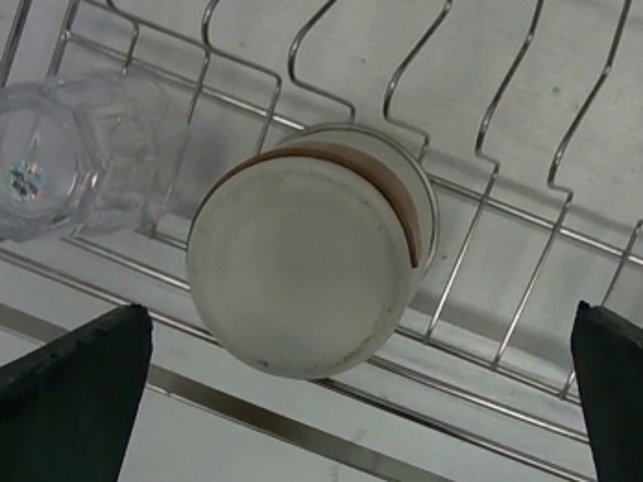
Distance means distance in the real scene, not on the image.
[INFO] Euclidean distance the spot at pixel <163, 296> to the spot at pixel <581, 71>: 205 mm
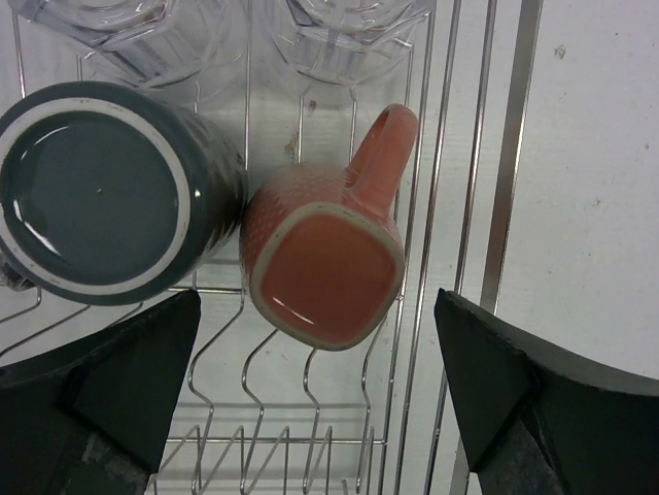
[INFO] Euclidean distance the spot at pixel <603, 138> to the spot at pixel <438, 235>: 130 mm
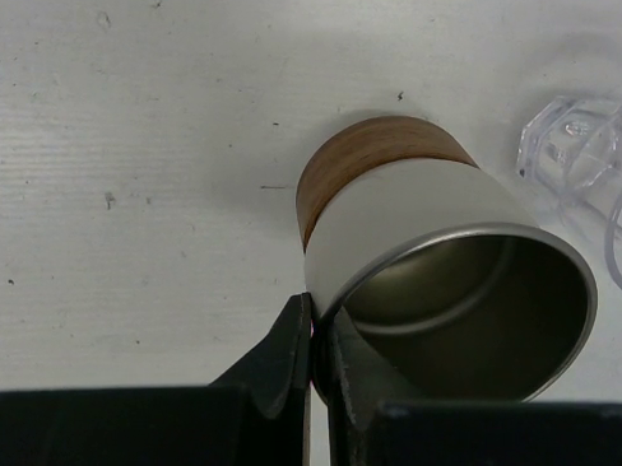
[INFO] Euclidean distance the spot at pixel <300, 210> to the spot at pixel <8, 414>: 152 mm
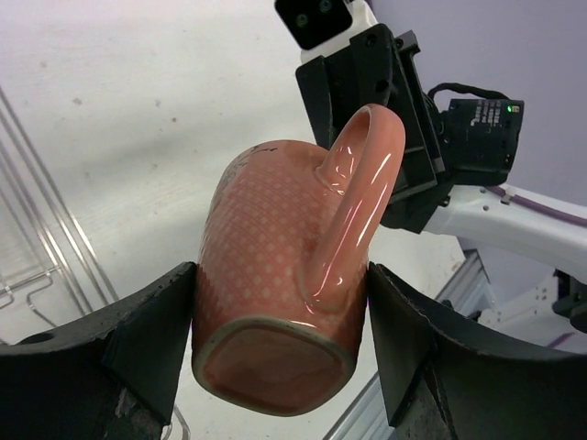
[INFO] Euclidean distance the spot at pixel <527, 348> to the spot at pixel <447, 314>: 25 mm
